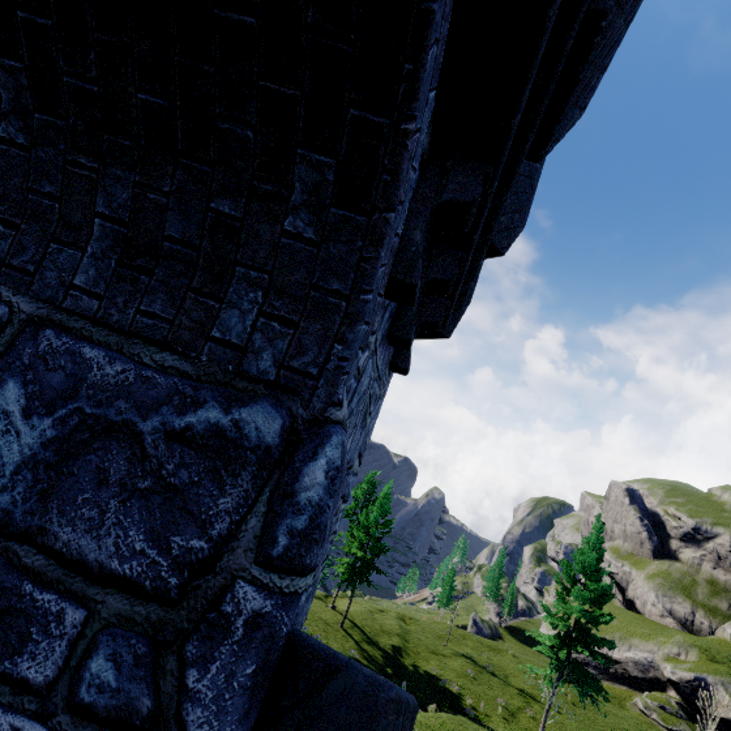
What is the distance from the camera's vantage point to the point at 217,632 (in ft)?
5.01

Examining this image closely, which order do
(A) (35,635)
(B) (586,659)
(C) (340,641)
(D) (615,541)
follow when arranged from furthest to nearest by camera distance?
(D) (615,541)
(B) (586,659)
(C) (340,641)
(A) (35,635)

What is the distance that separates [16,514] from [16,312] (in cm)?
85

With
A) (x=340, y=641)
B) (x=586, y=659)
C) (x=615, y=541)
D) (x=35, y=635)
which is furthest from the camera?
(x=615, y=541)

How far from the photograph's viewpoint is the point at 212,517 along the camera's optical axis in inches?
63.9

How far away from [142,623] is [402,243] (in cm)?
202

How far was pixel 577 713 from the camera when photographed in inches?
1396

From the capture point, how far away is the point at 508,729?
29639 mm

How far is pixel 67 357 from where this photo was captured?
71.9 inches

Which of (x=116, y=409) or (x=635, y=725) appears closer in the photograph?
(x=116, y=409)

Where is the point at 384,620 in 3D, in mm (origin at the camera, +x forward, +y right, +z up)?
(42282, 2049, -25985)

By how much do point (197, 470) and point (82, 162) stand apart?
1.40 m

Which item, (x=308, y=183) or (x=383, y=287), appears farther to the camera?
(x=383, y=287)

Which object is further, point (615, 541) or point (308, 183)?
point (615, 541)

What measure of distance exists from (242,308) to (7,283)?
3.54ft

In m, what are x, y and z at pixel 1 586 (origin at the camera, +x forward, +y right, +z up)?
(1.63, -1.36, -0.83)

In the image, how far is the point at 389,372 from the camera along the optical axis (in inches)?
177

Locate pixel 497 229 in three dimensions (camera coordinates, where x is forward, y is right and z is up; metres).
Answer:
(5.39, 1.74, 1.78)

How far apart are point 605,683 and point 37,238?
6585 centimetres

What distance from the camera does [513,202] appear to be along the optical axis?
5.56m

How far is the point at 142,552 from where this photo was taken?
1.61 meters

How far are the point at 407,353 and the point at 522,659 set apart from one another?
175 ft

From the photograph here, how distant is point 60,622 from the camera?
5.19 ft
